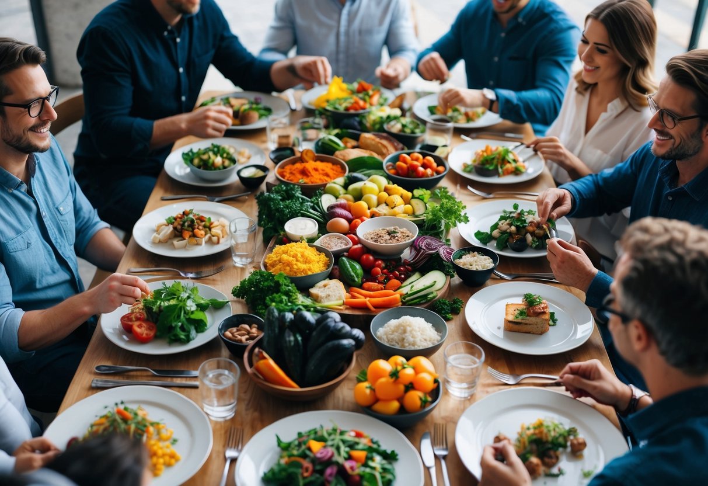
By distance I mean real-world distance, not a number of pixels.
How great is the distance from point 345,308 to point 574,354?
31.5 inches

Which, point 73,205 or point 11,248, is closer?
point 11,248

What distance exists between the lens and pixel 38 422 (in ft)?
7.09

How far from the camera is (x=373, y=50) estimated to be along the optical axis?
484 cm

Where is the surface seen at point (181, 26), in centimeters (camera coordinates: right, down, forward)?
(-109, -137, 383)

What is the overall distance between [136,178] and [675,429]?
3129 mm

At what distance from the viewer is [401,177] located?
2992mm

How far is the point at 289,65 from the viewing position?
13.2 feet

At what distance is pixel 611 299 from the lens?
1562 millimetres

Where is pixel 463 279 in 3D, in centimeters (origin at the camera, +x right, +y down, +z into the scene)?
(43, 14, 236)

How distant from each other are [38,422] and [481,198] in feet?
7.07

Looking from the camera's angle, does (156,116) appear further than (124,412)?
Yes

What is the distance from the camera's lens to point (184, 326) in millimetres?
2047

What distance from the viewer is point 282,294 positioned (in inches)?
82.7

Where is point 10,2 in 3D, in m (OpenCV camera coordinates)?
(-4.80, -3.37, 8.44)

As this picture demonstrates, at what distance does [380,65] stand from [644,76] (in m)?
2.34

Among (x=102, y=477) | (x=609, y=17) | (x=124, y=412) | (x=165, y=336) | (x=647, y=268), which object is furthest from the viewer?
(x=609, y=17)

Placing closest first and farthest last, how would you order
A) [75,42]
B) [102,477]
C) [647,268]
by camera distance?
[102,477] < [647,268] < [75,42]

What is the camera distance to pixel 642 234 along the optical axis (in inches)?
57.0

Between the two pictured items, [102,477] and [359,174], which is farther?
[359,174]

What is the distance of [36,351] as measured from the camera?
240 cm

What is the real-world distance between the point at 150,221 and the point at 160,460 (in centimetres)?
138

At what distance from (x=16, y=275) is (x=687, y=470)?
90.5 inches
